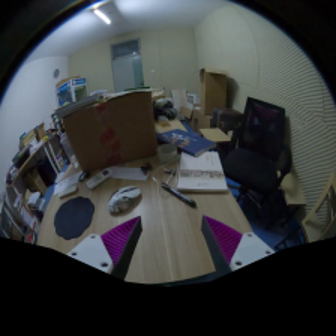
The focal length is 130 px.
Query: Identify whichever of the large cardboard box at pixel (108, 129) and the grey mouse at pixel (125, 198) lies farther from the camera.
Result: The farther one is the large cardboard box.
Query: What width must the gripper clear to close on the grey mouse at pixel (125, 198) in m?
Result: About 0.064 m.
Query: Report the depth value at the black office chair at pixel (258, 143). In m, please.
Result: Looks like 1.050 m.
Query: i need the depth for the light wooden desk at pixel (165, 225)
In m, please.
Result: 0.343 m, roughly.
